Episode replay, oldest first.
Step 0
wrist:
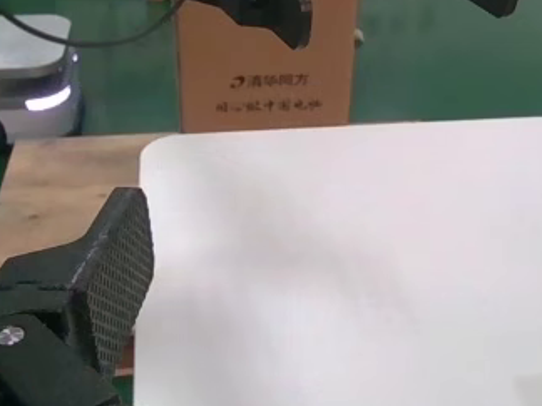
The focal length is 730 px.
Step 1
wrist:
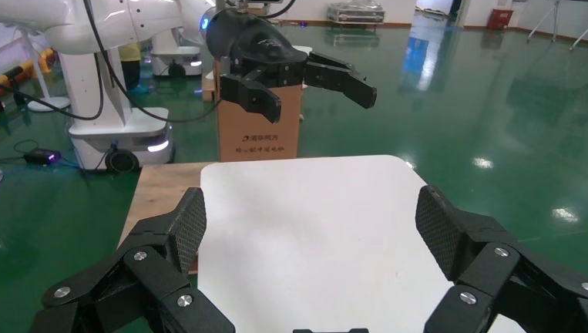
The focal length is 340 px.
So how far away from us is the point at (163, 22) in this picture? approximately 0.54 meters
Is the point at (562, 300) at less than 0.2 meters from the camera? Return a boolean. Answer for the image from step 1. true
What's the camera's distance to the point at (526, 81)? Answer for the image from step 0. approximately 2.79 meters
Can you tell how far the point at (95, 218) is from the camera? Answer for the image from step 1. approximately 1.75 meters
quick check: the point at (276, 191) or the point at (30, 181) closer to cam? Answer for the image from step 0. the point at (276, 191)
